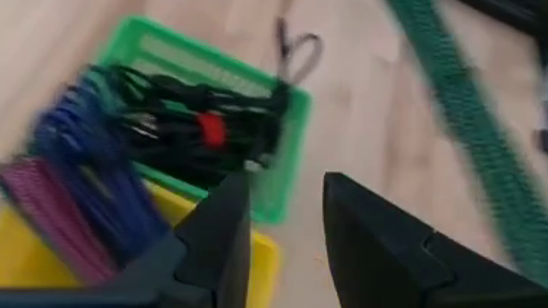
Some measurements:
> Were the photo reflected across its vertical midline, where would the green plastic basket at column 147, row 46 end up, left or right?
Right
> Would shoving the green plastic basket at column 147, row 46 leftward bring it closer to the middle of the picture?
No
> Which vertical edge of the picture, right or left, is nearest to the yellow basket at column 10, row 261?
Left
